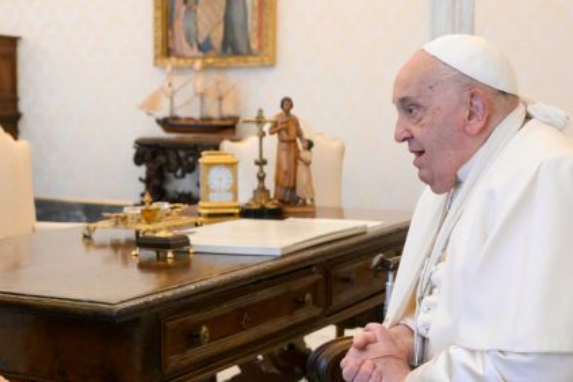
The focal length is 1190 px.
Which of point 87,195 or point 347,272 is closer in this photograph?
point 347,272

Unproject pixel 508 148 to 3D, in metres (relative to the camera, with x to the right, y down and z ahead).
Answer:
(0.42, -0.08, 2.33)

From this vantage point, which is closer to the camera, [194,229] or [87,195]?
[194,229]

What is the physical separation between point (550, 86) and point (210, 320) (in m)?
6.11

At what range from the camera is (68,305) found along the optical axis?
2.59 m

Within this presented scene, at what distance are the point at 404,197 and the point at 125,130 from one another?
2.46 m

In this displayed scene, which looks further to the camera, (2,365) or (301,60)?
(301,60)

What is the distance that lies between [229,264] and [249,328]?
0.18 m

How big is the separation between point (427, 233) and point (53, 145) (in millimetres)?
7943

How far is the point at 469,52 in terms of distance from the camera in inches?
93.0

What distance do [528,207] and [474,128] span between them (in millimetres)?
250

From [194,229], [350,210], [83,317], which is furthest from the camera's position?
[350,210]

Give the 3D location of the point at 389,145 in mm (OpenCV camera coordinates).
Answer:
(769, -339, 9162)

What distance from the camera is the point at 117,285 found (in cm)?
282

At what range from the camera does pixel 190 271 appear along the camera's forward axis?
3.05 meters

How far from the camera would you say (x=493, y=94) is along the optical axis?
2.38m

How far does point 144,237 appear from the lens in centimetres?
337

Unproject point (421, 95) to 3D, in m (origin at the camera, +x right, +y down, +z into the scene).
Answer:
(0.26, -0.19, 2.39)

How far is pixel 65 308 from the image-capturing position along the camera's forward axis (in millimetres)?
2603

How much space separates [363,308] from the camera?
4.11m

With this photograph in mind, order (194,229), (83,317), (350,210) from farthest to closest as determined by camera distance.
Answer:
1. (350,210)
2. (194,229)
3. (83,317)

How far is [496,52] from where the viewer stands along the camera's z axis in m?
2.42

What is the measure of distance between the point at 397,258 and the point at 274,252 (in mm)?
777
